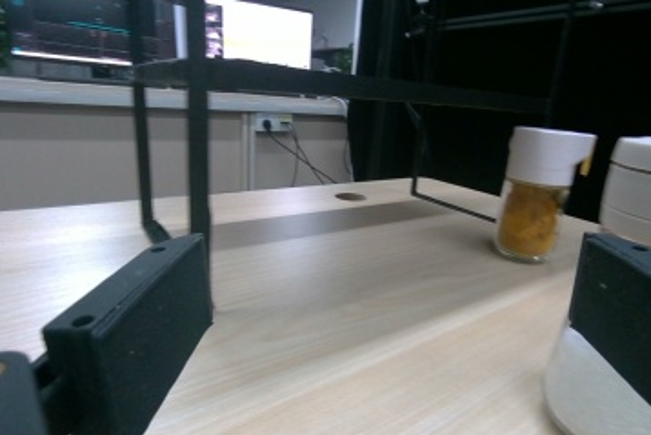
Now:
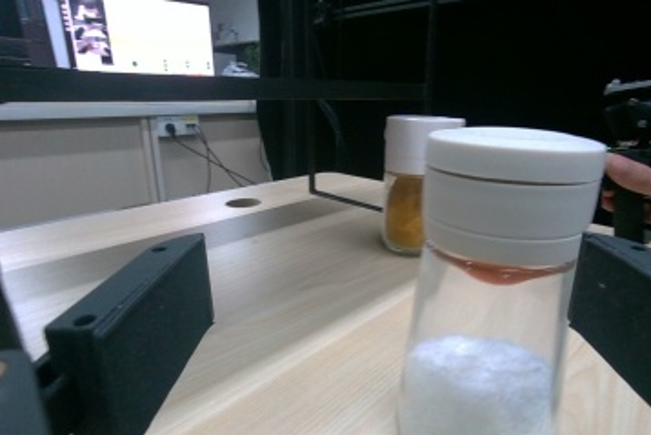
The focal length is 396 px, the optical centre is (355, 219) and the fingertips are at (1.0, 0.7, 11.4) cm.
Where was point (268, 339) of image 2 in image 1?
[383, 317]
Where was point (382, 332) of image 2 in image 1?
[507, 323]
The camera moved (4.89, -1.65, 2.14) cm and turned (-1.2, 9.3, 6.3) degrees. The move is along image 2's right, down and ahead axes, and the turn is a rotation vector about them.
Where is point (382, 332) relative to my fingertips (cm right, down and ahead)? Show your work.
Same point in image 1: (507, 323)
Lens distortion: small
Corrected for the turn = (507, 323) rotated by (1.2, -9.3, -6.3) degrees = (446, 296)
Disparity in x = 446 - 382 = 64 px
Pixels from centre = 446 - 355 = 91 px
Depth = (focal length × move right - pixels from centre × move ahead) / disparity = (396 × 4.89 - 91 × 2.14) / 64 = (1936.44 - 194.74) / 64 = 1741.7 / 64 = 27.2 cm
Right of the camera = (x - centre x) × depth / focal length = (382 - 355) × 27.2 / 396 = 1.9 cm
Down from the camera = (y - centre y) × depth / focal length = (332 - 219) × 27.2 / 396 = 7.8 cm
From the fingertips = (right, down, depth) - fingertips = (1.9, 7.8, 27.2) - (1.0, 0.7, 11.4) = (0.9, 7.1, 15.8) cm
Between the fingers? no
